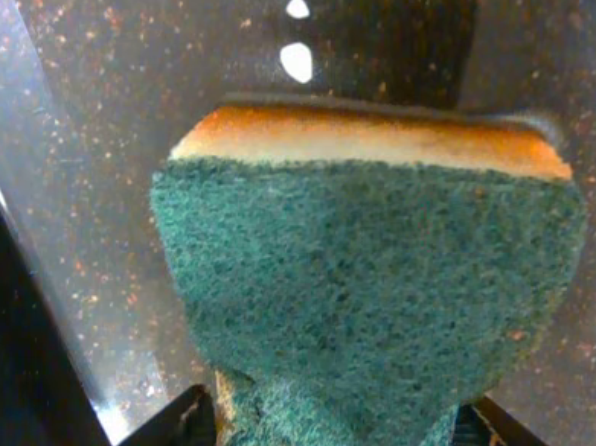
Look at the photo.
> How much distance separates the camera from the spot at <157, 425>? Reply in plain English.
It's about 0.076 metres away.
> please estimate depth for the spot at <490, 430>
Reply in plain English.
0.072 metres from the camera.
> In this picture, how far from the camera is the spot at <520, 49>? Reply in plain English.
0.078 metres, roughly.
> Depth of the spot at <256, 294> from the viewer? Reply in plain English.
0.067 metres, roughly.
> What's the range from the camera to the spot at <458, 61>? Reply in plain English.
About 0.080 metres from the camera.
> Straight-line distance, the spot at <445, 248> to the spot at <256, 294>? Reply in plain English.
roughly 0.026 metres
